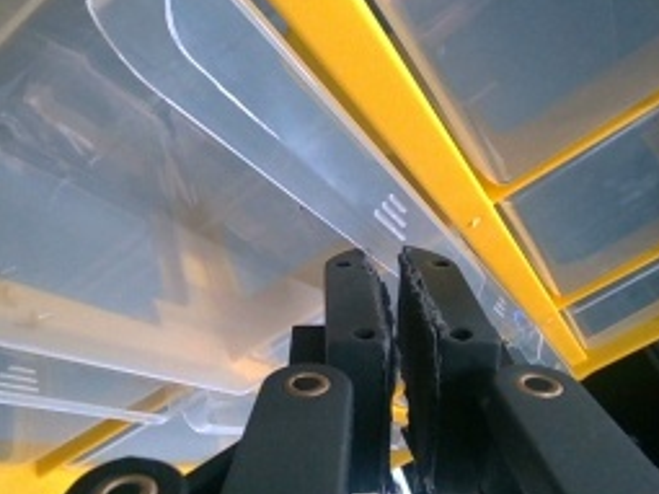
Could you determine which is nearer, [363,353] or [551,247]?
[363,353]

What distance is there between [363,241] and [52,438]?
6.00 inches

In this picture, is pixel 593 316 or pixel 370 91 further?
pixel 593 316

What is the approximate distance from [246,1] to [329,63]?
0.053 ft

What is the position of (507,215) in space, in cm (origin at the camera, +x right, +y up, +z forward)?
(5.5, 0.9, 17.2)

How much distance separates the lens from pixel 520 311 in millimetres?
228

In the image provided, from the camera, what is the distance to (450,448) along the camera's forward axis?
3.13 inches

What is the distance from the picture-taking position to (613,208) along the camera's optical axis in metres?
0.19

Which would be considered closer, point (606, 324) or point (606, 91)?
point (606, 91)

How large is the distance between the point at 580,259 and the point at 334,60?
0.18 m

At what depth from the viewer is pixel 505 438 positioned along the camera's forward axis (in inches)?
2.61

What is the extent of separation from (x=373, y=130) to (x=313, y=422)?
5.1cm

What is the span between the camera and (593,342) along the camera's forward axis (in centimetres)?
33.2

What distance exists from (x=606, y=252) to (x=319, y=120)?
182 millimetres

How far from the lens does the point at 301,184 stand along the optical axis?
0.303 ft

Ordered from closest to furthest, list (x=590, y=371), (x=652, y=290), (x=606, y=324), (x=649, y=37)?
(x=649, y=37), (x=652, y=290), (x=606, y=324), (x=590, y=371)

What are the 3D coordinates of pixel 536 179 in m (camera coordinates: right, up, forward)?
(0.058, 0.019, 0.157)

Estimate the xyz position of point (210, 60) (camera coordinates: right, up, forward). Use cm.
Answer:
(-1.4, 2.2, 6.8)

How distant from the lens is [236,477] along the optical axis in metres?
0.06

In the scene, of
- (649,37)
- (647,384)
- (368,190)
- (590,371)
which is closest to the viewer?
(368,190)

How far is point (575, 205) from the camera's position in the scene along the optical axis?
0.598ft

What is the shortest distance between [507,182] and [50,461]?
19.2cm

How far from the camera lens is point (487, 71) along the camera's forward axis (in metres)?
0.12
